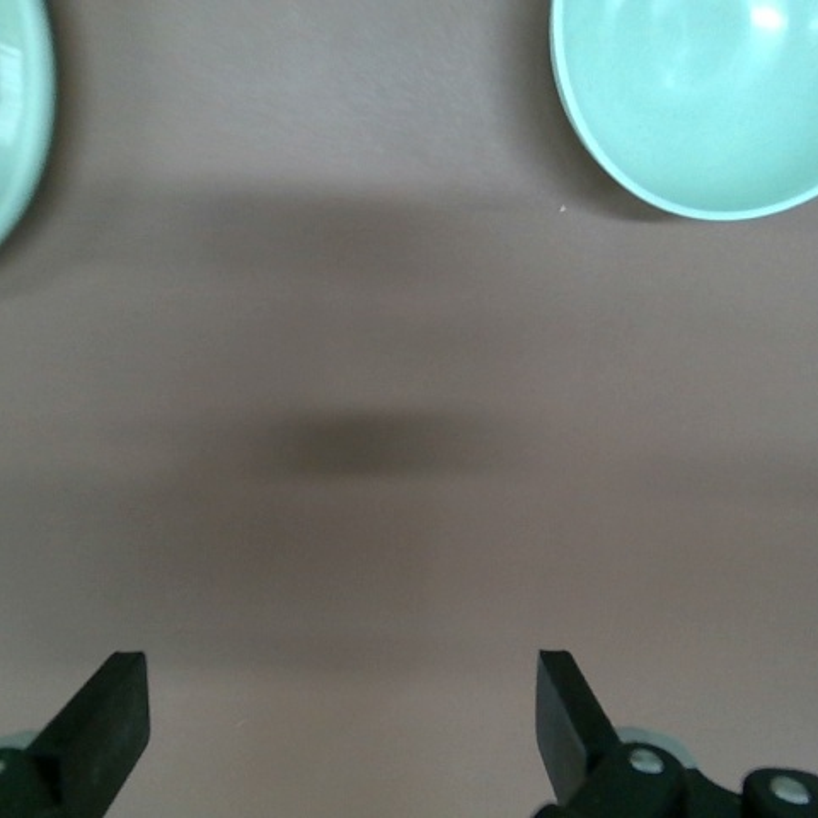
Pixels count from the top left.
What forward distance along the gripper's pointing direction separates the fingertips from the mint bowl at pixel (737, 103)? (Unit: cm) Roughly 10.6 cm ahead of the tips.
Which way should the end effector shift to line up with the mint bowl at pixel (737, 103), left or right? Right for the mint bowl at pixel (737, 103).
